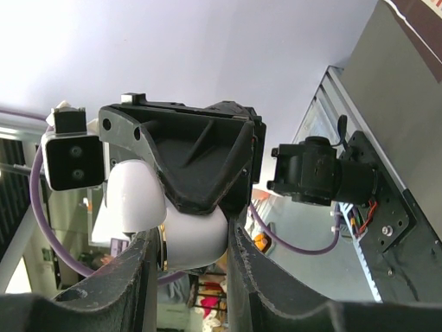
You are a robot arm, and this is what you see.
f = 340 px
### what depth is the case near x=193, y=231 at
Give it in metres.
About 0.129m

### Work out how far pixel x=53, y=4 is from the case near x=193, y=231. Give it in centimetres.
About 63.8cm

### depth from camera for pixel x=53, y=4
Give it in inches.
About 23.7in

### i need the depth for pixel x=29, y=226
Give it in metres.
About 3.869m

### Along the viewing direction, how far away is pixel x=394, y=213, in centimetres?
About 44.3cm

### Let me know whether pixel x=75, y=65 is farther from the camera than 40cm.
Yep

